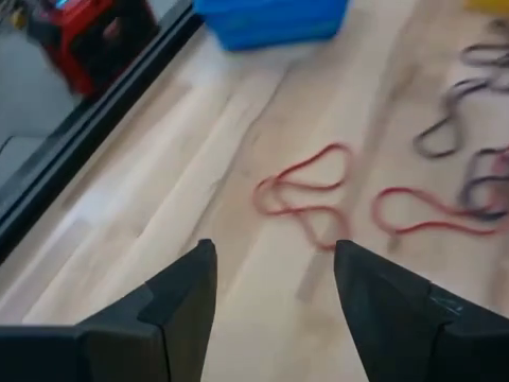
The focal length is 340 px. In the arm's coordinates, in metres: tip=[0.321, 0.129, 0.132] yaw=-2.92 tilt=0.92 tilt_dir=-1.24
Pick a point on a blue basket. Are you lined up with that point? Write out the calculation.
Blue basket: pixel (250, 22)
Going straight down, the gripper lands at: (292, 334)
Offset right in the image ≈ -0.020 m
Offset up in the image ≈ 0.279 m
Image right, in the arm's axes = (cos(yaw), sin(yaw)) = (cos(-2.92), sin(-2.92)) = (-0.976, -0.220)
Image up, in the arm's axes = (-sin(yaw), cos(yaw)) = (0.220, -0.976)
Move = offset right · image right + offset up · image up = -0.020 · (-0.976, -0.220) + 0.279 · (0.220, -0.976) = (0.081, -0.268) m
Target = tip + move = (0.321, 0.129) + (0.081, -0.268) = (0.402, -0.139) m
Distance to move = √(0.081² + (-0.268)²) = 0.280 m
Lined up (within 0.02 m)? 0.280 ≥ 0.02, so no
